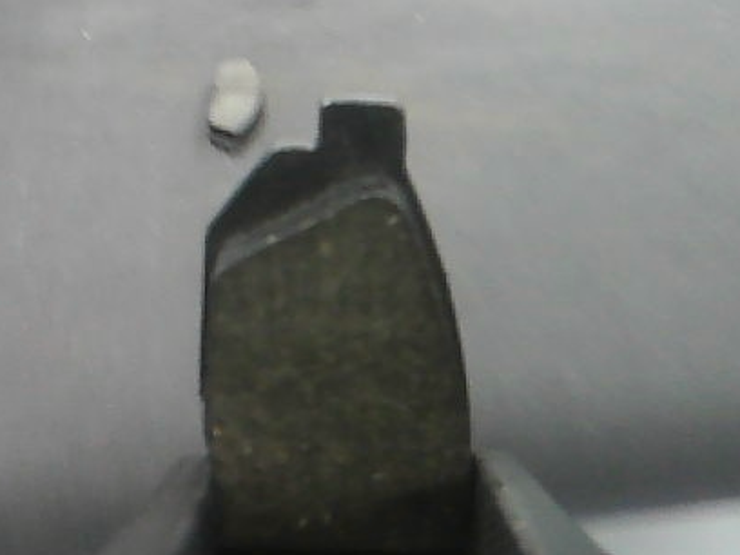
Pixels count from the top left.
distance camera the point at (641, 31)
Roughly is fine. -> 0.78 m
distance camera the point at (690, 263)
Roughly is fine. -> 0.53 m
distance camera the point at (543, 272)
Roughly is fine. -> 0.51 m
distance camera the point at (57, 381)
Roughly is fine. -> 0.43 m
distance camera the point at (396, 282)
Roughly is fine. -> 0.11 m
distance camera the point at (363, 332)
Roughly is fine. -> 0.11 m
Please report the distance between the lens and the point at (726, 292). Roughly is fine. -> 0.51 m
